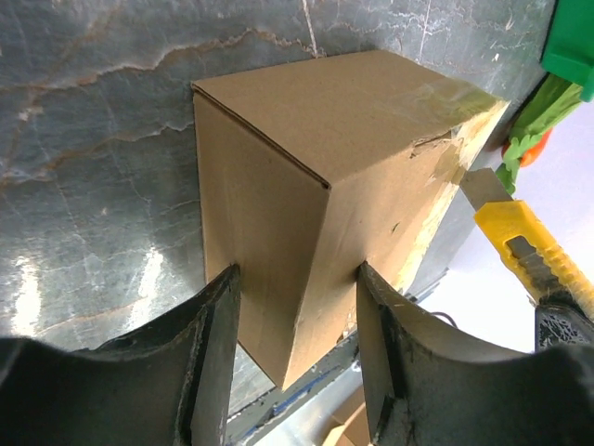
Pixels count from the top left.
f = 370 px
more distant of the spot at <220, 267> / the spot at <410, 152>	the spot at <220, 267>
greater camera distance (the spot at <288, 105>, the spot at <179, 271>)	the spot at <179, 271>
camera-to-spot at <239, 181> distance	11.1 centimetres
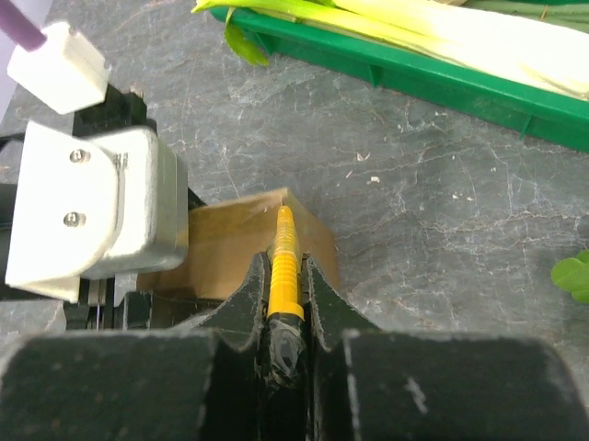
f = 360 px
more distant of the spot at <116, 255> / the spot at <374, 100>	the spot at <374, 100>
greater camera distance (the spot at <129, 163>, the spot at <440, 297>)	the spot at <440, 297>
camera-to-spot at <496, 208> distance	26.2 centimetres
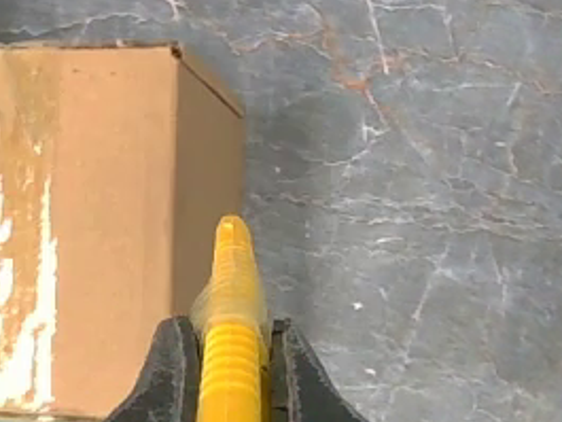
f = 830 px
more distant of the spot at <22, 359> / the spot at <427, 280>	the spot at <427, 280>
greater camera distance (the spot at <302, 234>, the spot at <177, 126>)	the spot at <302, 234>
camera-to-spot at <32, 121> distance	24.3 centimetres
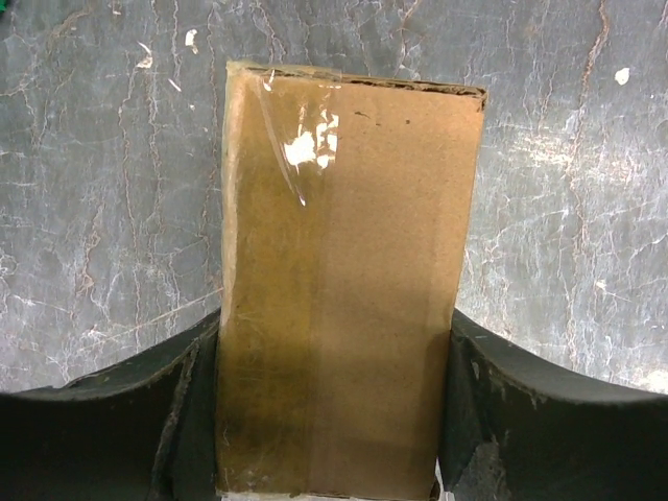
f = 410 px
more distant of the spot at <279, 373> / the spot at <595, 56>	the spot at <595, 56>
greater camera distance (the spot at <519, 330>, the spot at <420, 133>)	the spot at <519, 330>
camera-to-spot at <407, 299> distance	10.2 centimetres
